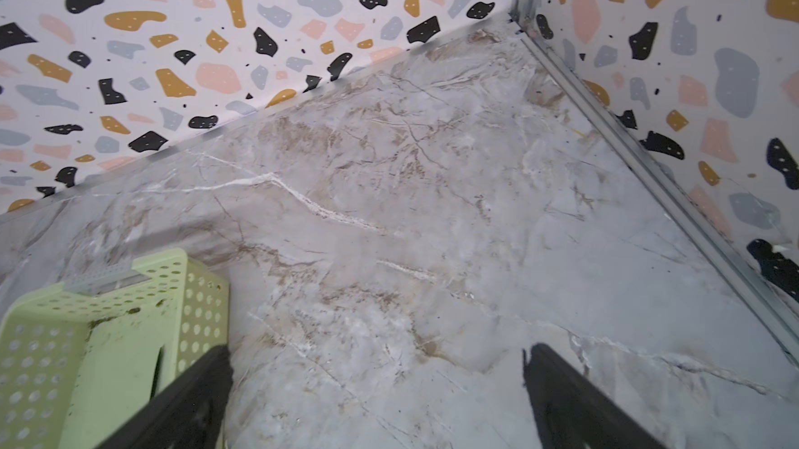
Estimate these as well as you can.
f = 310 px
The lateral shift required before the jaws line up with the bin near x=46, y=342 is 36.2 centimeters to the left.
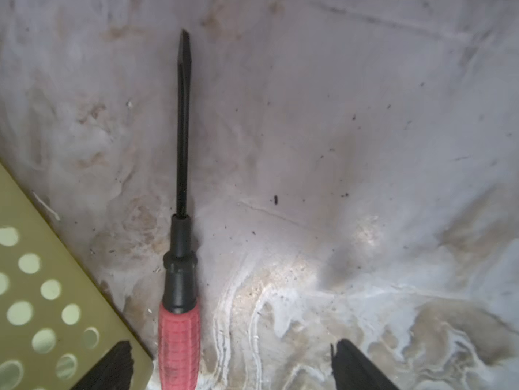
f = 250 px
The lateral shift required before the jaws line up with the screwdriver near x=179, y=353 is 2.4 centimeters to the left.
